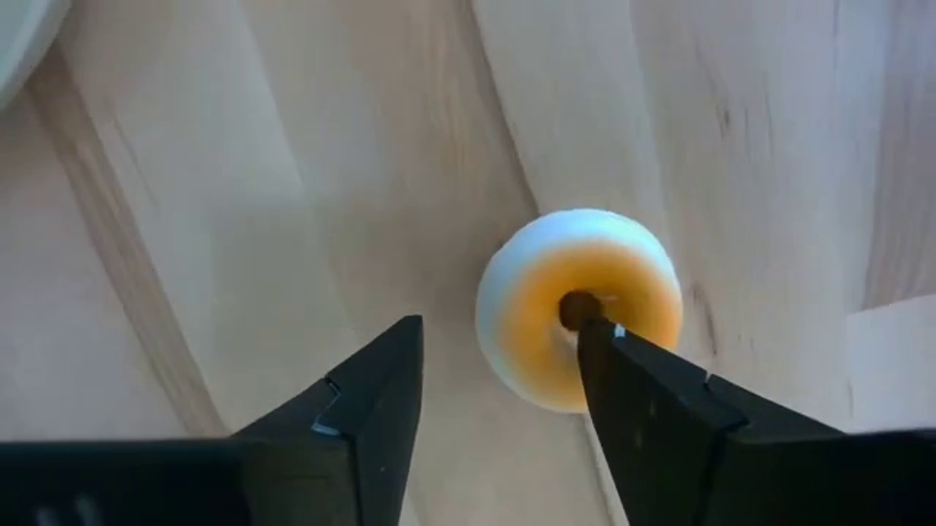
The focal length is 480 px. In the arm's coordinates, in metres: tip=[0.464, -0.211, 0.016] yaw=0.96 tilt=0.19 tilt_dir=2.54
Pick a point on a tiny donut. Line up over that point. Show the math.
Tiny donut: pixel (581, 310)
Going straight down, the gripper lands at: (511, 339)
Offset right in the picture ≈ 0.017 m
Offset up in the picture ≈ 0.007 m
Picture right, in the arm's axes = (cos(yaw), sin(yaw)) = (cos(0.96), sin(0.96)) = (0.574, 0.819)
Picture up, in the arm's axes = (-sin(yaw), cos(yaw)) = (-0.819, 0.574)
Move = offset right × picture right + offset up × picture up = 0.017 × (0.574, 0.819) + 0.007 × (-0.819, 0.574) = (0.004, 0.018) m
New position = tip + move = (0.464, -0.211) + (0.004, 0.018) = (0.468, -0.193) m
Distance to move = √(0.004² + 0.018²) = 0.018 m
Lined up to begin with (within 0.02 m)? 0.018 < 0.02, so yes
